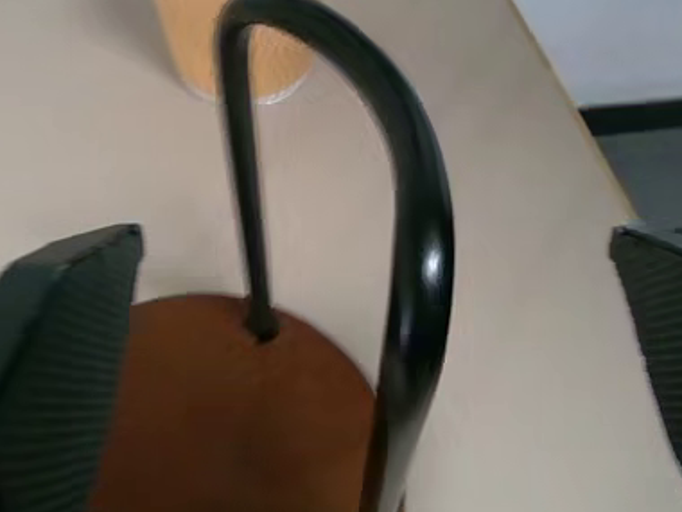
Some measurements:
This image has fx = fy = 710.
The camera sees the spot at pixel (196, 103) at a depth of 26.2 centimeters.
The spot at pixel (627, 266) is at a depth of 10.2 centimeters.
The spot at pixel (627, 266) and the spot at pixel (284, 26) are 5.9 centimeters apart.
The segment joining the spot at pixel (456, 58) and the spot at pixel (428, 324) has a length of 22.6 centimeters.
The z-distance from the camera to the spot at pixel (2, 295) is 7.1 centimeters.
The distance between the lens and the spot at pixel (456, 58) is 28.1 centimeters.
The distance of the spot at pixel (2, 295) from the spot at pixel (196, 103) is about 20.1 centimeters.
